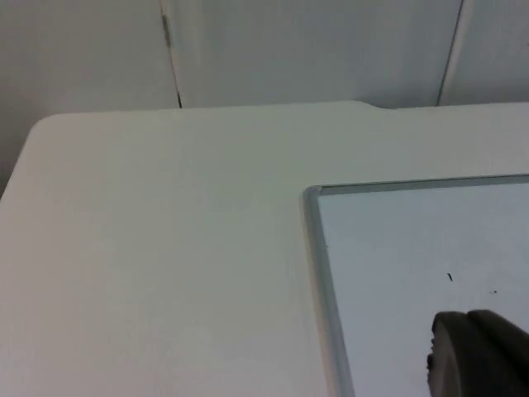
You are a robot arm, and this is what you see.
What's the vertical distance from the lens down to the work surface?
about 0.411 m
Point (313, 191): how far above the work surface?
about 0.000 m
